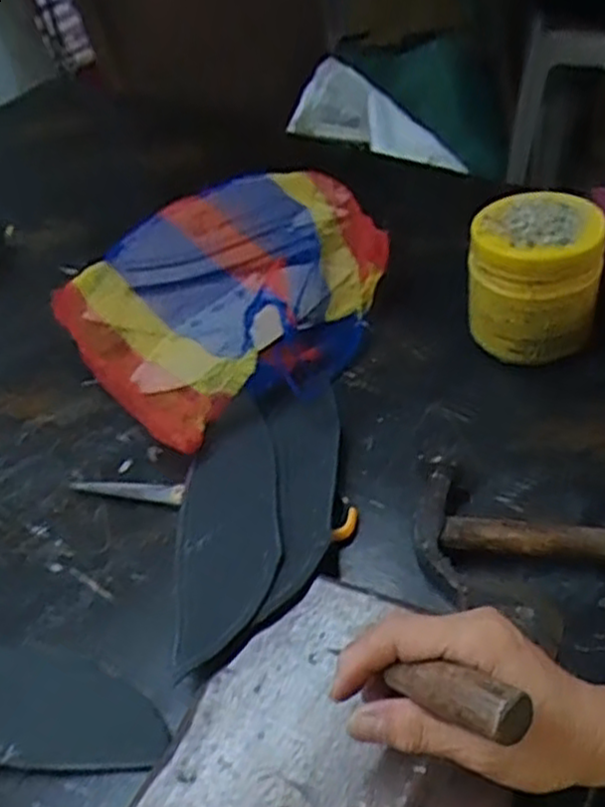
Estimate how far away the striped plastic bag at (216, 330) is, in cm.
63.9
